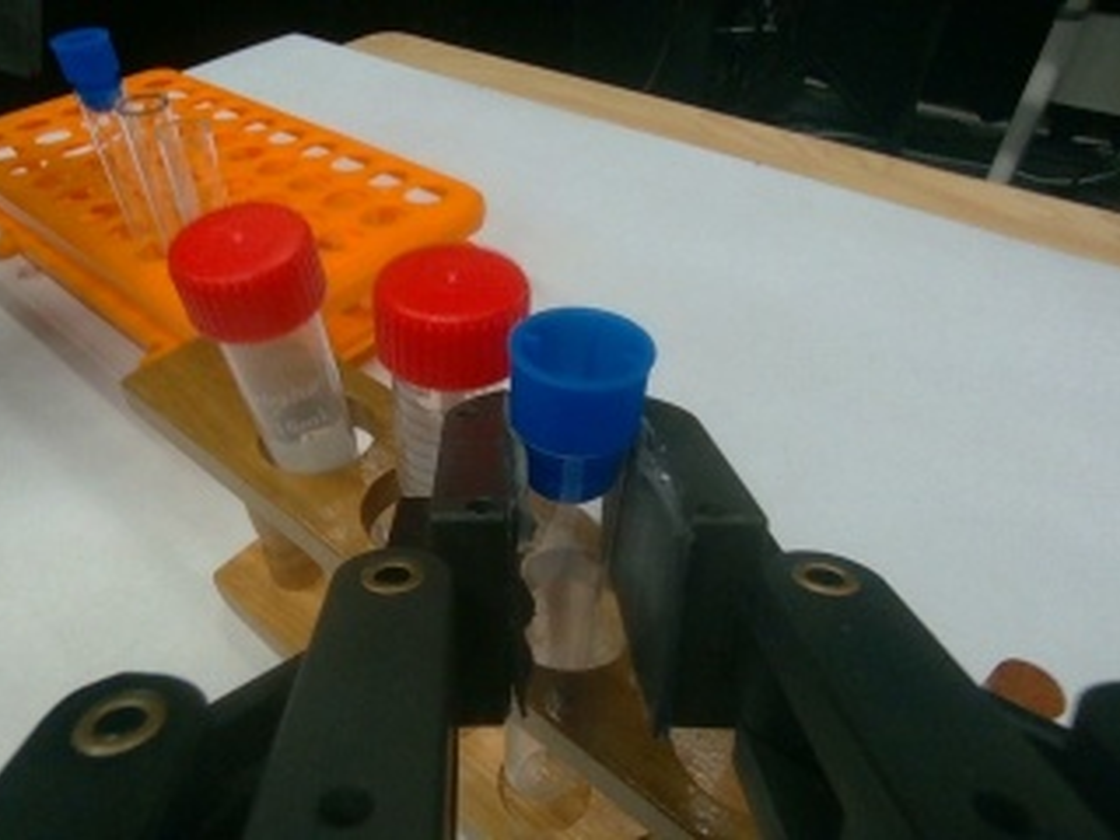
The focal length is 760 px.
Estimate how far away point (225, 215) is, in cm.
11.1
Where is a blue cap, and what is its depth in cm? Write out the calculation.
Position in the image: (579, 348)
Opposite edges: (582, 309), (582, 498)
Size in pixels = 498 − 309 = 189 px
Actual size ≈ 2.0 cm
Distance from the camera = focal length × actual size / size in pixels = 760 × 2.0 / 189 = 8.0 cm
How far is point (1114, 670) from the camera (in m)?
0.194
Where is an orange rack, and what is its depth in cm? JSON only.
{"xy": [383, 208], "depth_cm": 29.0}
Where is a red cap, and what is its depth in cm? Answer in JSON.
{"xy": [449, 288], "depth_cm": 9.7}
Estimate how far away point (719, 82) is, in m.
1.665
